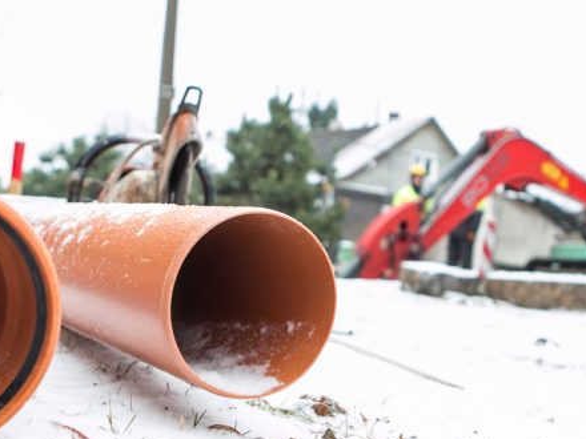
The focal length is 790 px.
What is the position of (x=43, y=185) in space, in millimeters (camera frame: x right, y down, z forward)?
(-7754, -1064, 25500)

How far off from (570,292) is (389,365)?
439 cm

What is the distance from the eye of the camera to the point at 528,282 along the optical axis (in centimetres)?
803

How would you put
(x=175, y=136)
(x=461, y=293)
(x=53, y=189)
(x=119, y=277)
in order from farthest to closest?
(x=53, y=189) > (x=461, y=293) > (x=175, y=136) > (x=119, y=277)

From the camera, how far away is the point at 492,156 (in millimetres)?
9624

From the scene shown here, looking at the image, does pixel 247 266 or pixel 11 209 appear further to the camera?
pixel 247 266

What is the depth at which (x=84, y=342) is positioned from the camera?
3.32m

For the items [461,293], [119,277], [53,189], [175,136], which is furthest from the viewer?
[53,189]

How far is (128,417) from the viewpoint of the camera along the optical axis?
2.34 metres

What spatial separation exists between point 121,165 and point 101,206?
7.38 ft

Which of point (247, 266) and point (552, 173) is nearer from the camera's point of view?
point (247, 266)

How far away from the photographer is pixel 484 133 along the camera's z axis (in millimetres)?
10245

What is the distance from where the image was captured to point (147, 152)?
5.44 metres

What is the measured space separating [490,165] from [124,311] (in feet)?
26.0

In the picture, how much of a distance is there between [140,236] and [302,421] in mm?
865

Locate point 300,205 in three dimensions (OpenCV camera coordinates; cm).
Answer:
(18, -31, 1765)

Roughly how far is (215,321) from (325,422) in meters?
0.53

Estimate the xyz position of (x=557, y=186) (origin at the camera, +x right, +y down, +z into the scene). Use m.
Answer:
(3.51, -0.43, 10.20)

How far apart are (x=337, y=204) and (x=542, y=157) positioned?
8079 mm

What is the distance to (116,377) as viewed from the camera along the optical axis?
279 centimetres

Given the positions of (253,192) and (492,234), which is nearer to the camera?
(492,234)

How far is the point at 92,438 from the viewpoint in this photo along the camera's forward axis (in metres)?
2.07

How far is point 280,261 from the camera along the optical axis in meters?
2.70
